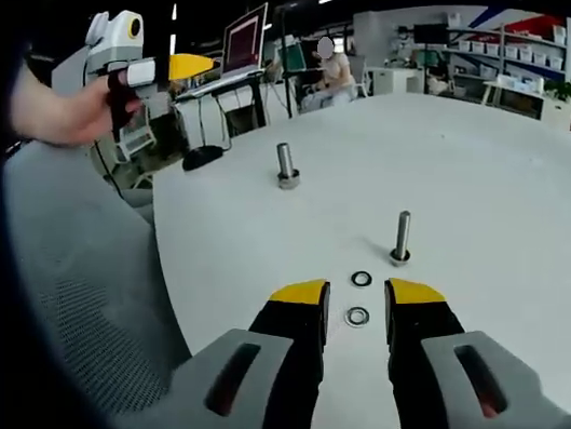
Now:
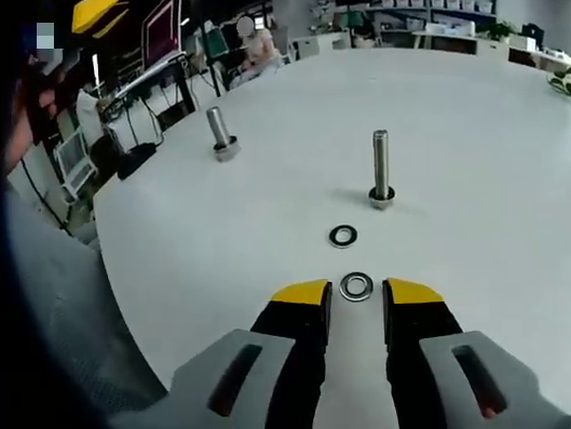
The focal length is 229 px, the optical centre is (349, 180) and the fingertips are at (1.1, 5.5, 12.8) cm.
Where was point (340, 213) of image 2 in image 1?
[363, 259]
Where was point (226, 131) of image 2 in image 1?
[291, 164]
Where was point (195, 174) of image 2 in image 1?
[256, 194]
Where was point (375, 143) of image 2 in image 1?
[400, 219]
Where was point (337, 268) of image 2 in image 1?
[351, 303]
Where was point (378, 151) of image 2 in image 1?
[401, 226]
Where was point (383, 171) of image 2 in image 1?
[403, 240]
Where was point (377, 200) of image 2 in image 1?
[395, 259]
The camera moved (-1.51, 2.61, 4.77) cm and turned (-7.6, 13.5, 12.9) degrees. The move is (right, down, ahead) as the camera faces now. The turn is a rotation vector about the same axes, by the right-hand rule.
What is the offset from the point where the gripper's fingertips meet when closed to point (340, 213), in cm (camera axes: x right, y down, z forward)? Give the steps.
In image 1: (363, 259)
Lens distortion: too large to triangulate
Depth ≈ 17.6 cm
Right of the camera = (x - centre x) × depth / focal length = (340 - 349) × 17.6 / 229 = -0.7 cm
Down from the camera = (y - centre y) × depth / focal length = (213 - 180) × 17.6 / 229 = 2.5 cm
Offset = (right, down, depth) - fingertips = (-0.7, 2.5, 17.6) - (1.1, 5.5, 12.8) = (-1.8, -3.0, 4.8) cm
Between the fingers? no
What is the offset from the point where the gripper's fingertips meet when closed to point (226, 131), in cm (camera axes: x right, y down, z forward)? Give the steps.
In image 1: (291, 164)
Lens distortion: too large to triangulate
Depth ≈ 25.5 cm
Right of the camera ≈ -15.7 cm
Down from the camera ≈ -6.3 cm
Offset = (right, down, depth) - fingertips = (-15.7, -6.3, 25.5) - (1.1, 5.5, 12.8) = (-16.8, -11.8, 12.7) cm
Between the fingers? no
